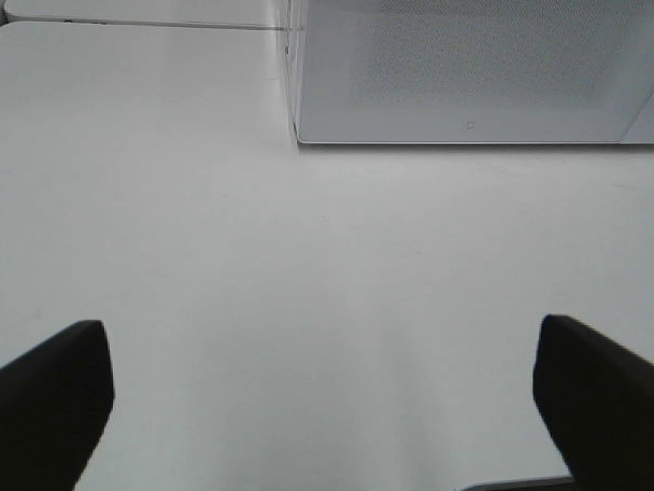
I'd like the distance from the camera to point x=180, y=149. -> 52.2 cm
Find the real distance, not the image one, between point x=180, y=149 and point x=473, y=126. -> 29.2 cm
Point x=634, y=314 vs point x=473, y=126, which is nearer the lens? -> Point x=634, y=314
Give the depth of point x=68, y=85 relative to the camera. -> 57.1 cm
